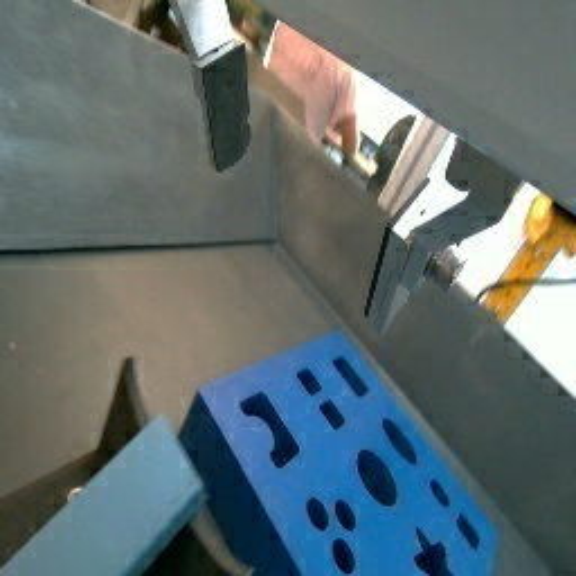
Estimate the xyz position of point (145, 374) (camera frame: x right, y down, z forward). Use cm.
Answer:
(-12.4, 5.9, 31.7)

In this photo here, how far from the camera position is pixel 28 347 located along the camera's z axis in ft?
0.90

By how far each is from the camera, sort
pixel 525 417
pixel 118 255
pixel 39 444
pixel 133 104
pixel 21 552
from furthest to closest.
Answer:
pixel 525 417 > pixel 133 104 > pixel 118 255 > pixel 39 444 > pixel 21 552

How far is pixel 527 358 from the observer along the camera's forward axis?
0.48 metres

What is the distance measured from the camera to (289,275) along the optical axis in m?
0.60

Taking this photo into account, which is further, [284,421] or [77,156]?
[77,156]

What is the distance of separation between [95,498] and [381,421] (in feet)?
0.92

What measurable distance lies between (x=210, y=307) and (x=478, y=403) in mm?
389

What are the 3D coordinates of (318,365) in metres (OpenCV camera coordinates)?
(0.039, 0.062, 0.375)

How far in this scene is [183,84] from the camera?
19.45 inches

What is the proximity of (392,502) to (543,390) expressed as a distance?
299 millimetres

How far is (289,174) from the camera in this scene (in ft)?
2.13

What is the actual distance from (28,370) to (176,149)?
28.9 cm

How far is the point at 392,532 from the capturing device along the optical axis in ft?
0.92

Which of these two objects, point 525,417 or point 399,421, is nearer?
point 399,421

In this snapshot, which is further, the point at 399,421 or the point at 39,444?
the point at 399,421

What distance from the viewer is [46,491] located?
214 millimetres

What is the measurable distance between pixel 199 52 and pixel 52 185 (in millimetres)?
289

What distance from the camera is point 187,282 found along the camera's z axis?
0.44 m

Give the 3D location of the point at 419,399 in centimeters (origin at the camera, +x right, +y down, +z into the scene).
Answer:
(21.0, 12.7, 53.0)

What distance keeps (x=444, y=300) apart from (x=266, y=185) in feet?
1.08

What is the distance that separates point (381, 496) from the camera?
1.079 feet

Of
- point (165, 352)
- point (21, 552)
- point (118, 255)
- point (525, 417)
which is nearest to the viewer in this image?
point (21, 552)
